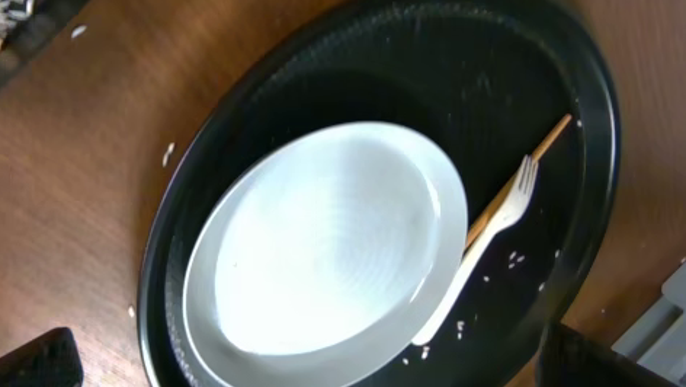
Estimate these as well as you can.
The range offset of the point at (612, 12) beyond the point at (156, 312) is 9.5cm.
The depth of the point at (547, 57) is 31.5cm.
From where the picture was taken, the point at (319, 82) is about 24.6cm away.
The z-distance from the camera to the point at (23, 237) is 21.1cm.
The point at (132, 202) is at a depth of 23.0cm.
The point at (442, 111) sits 29.3cm from the camera.
The direct distance between the point at (442, 111) and the point at (547, 57) works out to 8.5cm.
